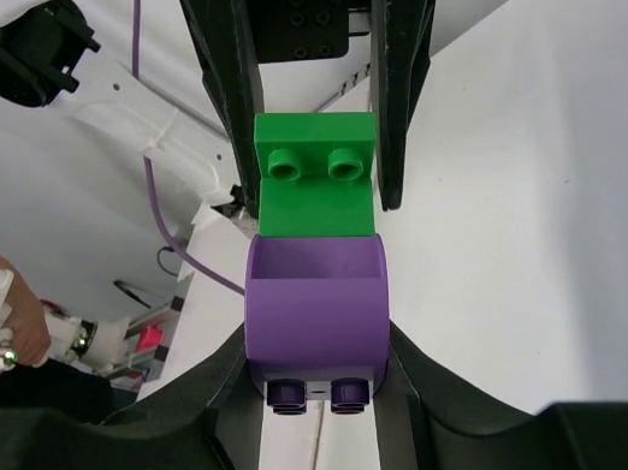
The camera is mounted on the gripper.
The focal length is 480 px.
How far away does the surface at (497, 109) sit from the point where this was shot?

Around 505 millimetres.

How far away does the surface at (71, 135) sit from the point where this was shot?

Around 1148 millimetres.

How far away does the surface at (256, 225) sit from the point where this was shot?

Around 550 millimetres.

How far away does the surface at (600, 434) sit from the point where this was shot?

Around 32 millimetres.

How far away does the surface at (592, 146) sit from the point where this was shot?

Around 388 millimetres.

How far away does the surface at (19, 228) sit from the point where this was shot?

Around 1539 millimetres.

